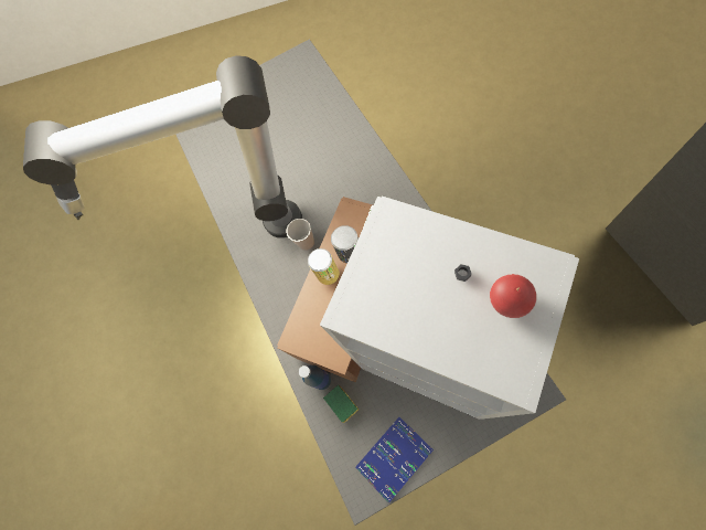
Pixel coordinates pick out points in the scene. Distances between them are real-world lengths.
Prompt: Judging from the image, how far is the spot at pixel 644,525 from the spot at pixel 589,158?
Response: about 5.4 ft

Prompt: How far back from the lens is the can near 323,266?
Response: about 3.7 ft

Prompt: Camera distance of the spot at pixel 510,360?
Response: about 2.3 ft

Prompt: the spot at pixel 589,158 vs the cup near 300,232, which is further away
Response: the spot at pixel 589,158

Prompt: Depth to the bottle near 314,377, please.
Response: about 3.9 ft

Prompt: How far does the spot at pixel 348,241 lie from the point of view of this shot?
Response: about 3.8 ft

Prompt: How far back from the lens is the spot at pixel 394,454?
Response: about 4.1 ft

